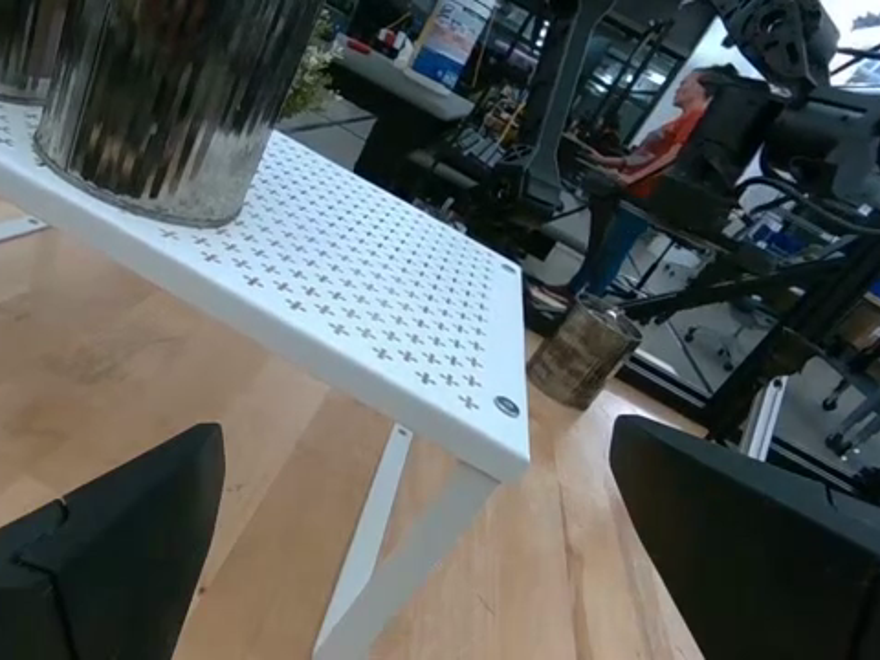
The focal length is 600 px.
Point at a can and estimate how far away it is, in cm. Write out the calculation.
Pixel: (176, 70)
Edge pixels: (63, 51), (274, 121)
Size in the image = sqrt((274 - 63)^2 + (121 - 51)^2) = 222 px
Physical size: about 6.8 cm
Distance from the camera = focal length * physical size / size in the image = 600 * 6.8 / 222 = 18.4 cm
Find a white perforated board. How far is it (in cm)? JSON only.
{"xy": [373, 294], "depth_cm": 23.2}
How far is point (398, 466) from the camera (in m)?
0.385
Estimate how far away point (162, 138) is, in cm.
18.7
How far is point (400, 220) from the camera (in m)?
0.336
